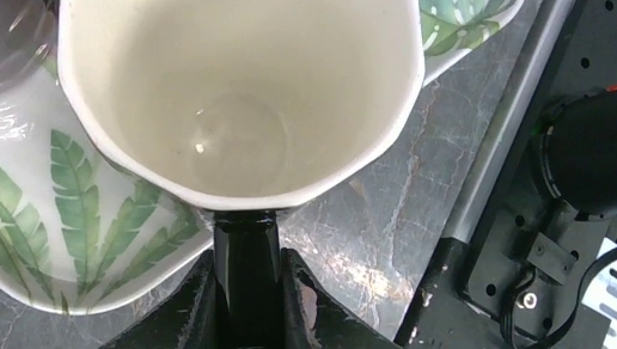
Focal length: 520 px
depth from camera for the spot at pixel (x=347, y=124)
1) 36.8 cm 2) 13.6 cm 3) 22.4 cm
2) 13.6 cm
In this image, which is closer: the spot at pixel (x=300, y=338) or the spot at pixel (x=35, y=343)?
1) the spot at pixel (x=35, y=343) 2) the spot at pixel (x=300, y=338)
2) the spot at pixel (x=300, y=338)
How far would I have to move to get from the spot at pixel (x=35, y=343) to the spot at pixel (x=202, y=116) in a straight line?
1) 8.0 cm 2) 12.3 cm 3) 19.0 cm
2) 12.3 cm
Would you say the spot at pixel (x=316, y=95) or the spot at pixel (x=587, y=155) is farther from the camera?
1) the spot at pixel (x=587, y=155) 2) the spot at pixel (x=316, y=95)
1) the spot at pixel (x=587, y=155)
